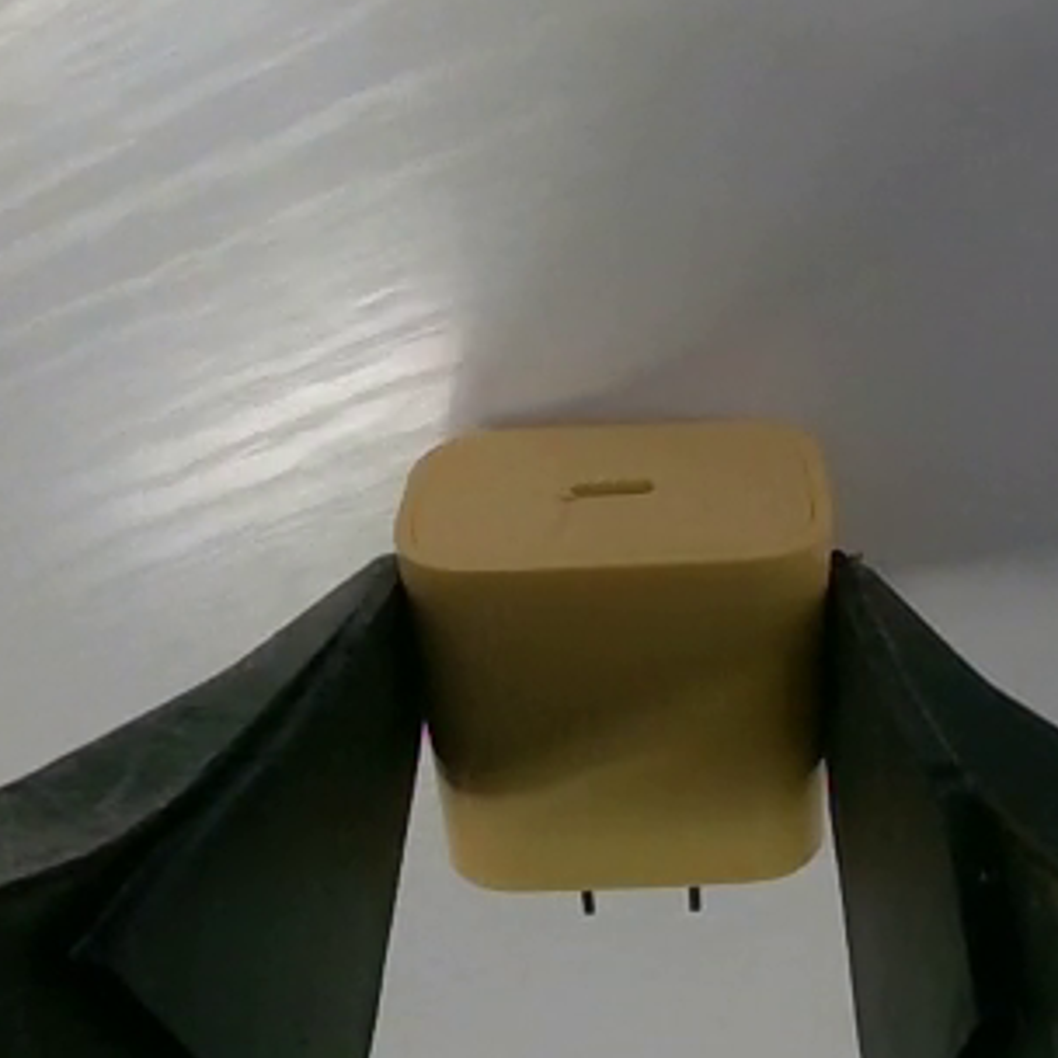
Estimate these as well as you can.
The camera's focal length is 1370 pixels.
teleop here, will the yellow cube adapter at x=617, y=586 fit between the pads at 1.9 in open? yes
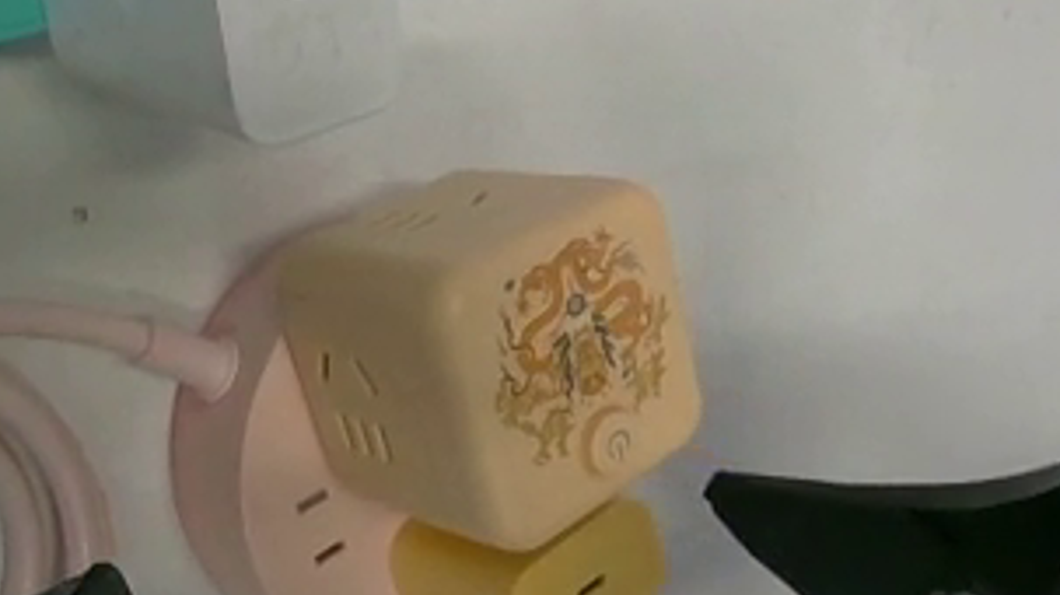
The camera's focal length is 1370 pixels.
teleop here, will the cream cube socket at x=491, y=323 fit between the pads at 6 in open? yes
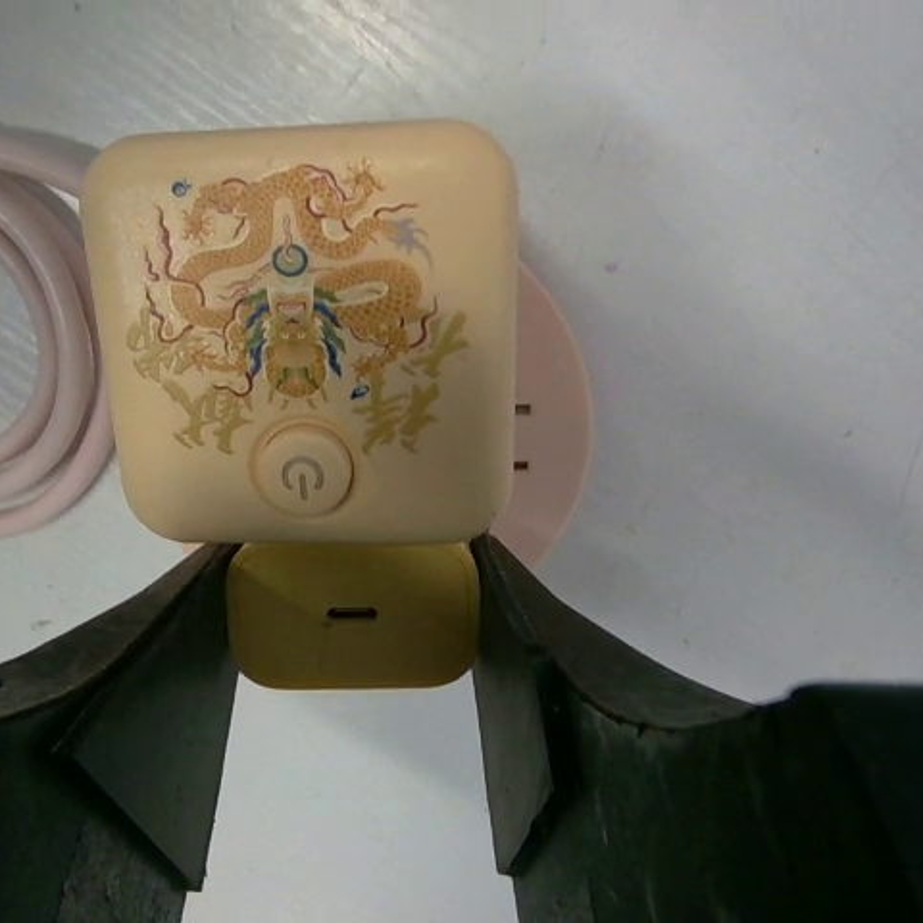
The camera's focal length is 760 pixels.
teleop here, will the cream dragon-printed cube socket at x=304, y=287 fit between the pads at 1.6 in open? no
